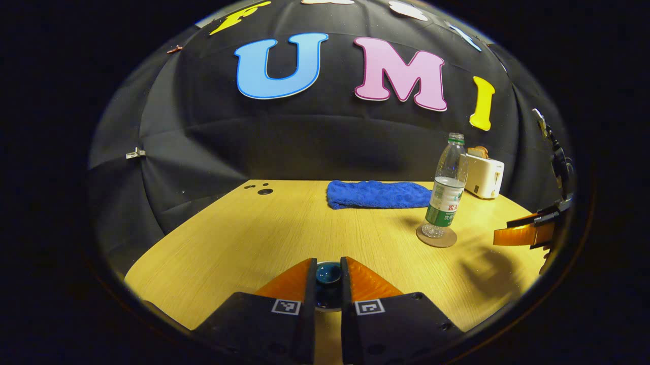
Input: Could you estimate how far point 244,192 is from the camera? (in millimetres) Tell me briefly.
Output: Along the camera's viewing axis, point 244,192 is 533 mm out.
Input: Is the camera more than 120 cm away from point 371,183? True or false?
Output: false
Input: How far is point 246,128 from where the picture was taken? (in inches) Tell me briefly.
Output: In this image, the depth of point 246,128 is roughly 19.7 in.
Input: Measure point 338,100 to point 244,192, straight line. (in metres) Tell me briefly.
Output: Measured in 3D, the distance from point 338,100 to point 244,192 is 0.479 m.
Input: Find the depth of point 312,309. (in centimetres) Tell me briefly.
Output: The z-distance from the camera to point 312,309 is 6.6 cm.
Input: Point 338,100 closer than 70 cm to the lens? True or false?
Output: true
